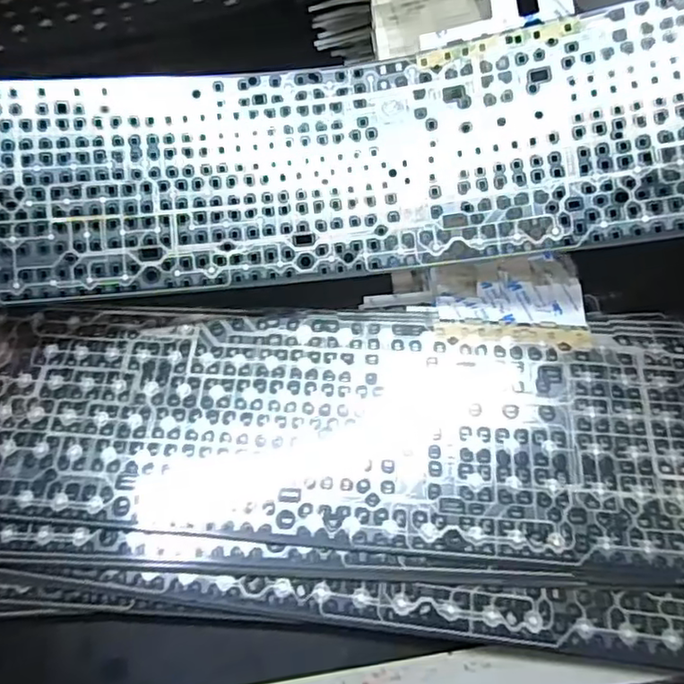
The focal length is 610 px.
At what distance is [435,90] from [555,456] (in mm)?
205

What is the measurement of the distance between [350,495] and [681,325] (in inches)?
8.15

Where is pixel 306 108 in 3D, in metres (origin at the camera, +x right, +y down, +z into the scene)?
(-0.021, -0.134, 0.337)

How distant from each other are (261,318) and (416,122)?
0.145 meters

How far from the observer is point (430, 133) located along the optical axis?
1.063 feet

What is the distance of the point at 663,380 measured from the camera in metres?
0.335

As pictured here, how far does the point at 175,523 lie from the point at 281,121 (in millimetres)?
222

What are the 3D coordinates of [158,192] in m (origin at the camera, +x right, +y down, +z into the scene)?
(-0.103, -0.085, 0.336)

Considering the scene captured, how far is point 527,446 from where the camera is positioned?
0.326 m

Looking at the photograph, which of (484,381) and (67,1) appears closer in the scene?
(484,381)

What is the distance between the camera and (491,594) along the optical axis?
30.7cm

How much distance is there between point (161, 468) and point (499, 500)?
175 millimetres

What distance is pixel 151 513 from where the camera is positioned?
0.330 meters

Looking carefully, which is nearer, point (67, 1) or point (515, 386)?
point (515, 386)

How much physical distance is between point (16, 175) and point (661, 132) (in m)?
0.337

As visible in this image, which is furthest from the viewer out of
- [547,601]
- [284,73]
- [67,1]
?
[67,1]

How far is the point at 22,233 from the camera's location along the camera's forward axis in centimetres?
33.2

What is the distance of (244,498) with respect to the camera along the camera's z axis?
0.326 meters

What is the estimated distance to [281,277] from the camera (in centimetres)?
33.5

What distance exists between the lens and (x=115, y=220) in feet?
1.102

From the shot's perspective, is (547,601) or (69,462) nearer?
(547,601)

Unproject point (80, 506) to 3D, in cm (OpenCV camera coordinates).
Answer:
(-13.6, 8.3, 33.4)

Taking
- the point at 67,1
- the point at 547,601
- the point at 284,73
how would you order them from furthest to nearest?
the point at 67,1 → the point at 284,73 → the point at 547,601
